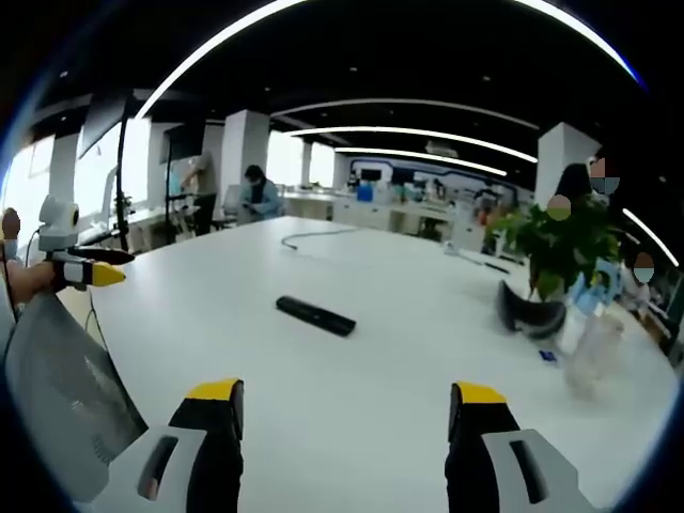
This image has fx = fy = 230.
Measured in 3D, the distance from the remote control near (315, 315) to the spot at pixel (193, 220) is 2.4m.
The spot at pixel (193, 220) and the remote control near (315, 315) differ in depth, and the closer of them is the remote control near (315, 315).
In camera coordinates, the spot at pixel (476, 275) has a depth of 0.7m.
From where the picture was taken, the spot at pixel (445, 266) is about 0.7m away.
